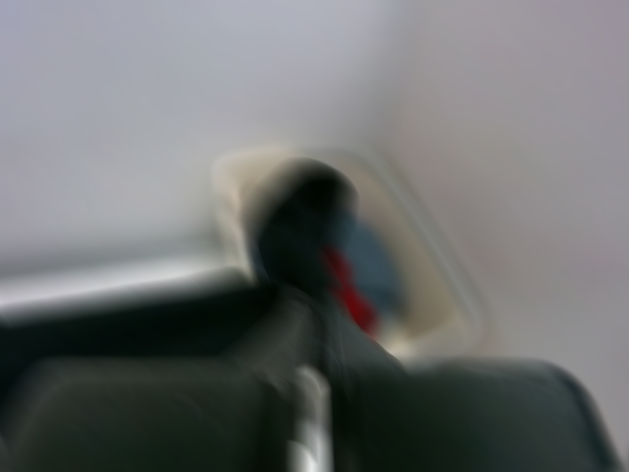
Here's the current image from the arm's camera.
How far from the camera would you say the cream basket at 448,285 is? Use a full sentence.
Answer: The distance between the lens and the cream basket at 448,285 is 21.1 inches.
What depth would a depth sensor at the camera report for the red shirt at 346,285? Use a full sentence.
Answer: Relative to the camera, the red shirt at 346,285 sits at a depth of 24.1 inches.
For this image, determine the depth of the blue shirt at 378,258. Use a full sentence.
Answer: Relative to the camera, the blue shirt at 378,258 sits at a depth of 25.2 inches.
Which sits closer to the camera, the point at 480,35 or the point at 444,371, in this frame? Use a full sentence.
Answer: Comparing the point at 480,35 with the point at 444,371, the nearer to the camera is the point at 444,371.
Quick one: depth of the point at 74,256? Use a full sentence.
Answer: Relative to the camera, the point at 74,256 sits at a depth of 27.0 inches.
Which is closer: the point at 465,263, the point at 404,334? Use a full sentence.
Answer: Of the point at 465,263 and the point at 404,334, nearest the camera position is the point at 465,263.
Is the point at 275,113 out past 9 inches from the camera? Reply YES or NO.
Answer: YES
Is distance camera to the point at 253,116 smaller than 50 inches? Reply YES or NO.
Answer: YES
